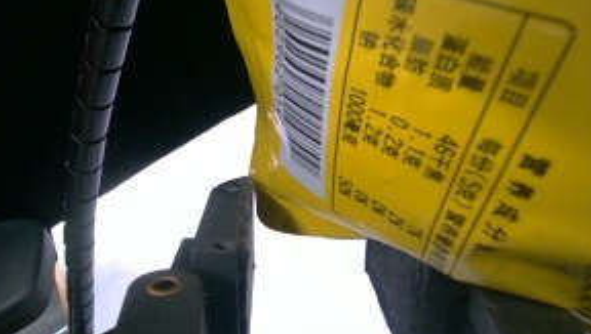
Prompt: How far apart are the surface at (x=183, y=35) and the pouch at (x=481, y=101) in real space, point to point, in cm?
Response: The direct distance between the surface at (x=183, y=35) and the pouch at (x=481, y=101) works out to 36.0 centimetres.

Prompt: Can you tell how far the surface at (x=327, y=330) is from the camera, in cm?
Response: From the lens, the surface at (x=327, y=330) is about 23.0 centimetres away.

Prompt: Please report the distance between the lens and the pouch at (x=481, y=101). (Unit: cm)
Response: The estimated depth of the pouch at (x=481, y=101) from the camera is 5.6 centimetres.

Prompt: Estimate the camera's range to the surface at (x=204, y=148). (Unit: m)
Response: In this image, the depth of the surface at (x=204, y=148) is roughly 0.388 metres.

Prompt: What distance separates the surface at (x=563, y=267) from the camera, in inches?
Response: The z-distance from the camera to the surface at (x=563, y=267) is 2.5 inches.

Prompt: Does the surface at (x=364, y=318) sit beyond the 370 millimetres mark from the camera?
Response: no

